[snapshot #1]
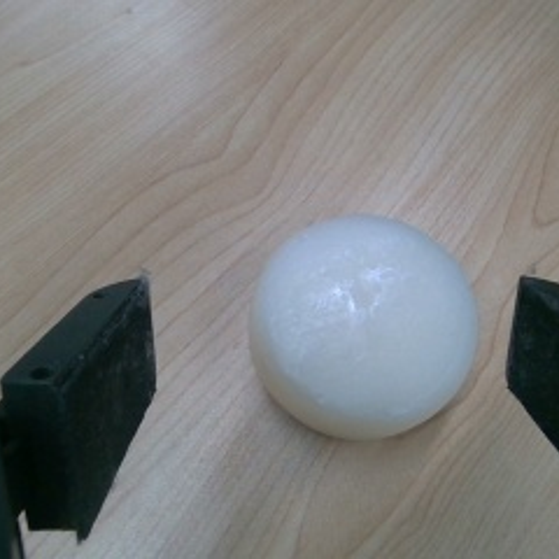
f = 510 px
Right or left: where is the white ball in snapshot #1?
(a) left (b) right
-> b
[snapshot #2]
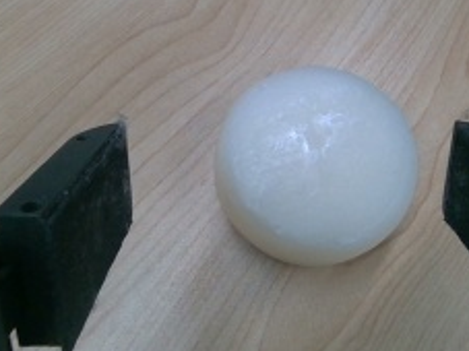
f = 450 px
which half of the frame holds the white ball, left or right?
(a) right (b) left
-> a
